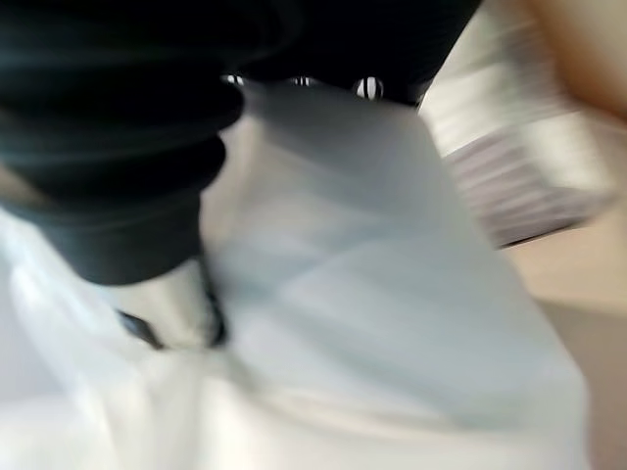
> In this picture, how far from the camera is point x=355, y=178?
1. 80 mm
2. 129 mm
2
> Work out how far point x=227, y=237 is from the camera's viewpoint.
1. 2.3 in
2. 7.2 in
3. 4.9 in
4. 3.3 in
3
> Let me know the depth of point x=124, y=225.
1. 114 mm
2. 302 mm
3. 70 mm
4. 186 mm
3
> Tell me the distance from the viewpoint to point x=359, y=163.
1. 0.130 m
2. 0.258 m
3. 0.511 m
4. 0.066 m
1
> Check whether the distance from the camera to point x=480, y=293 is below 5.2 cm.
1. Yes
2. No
2
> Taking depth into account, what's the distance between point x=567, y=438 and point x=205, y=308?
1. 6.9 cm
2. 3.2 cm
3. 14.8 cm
3
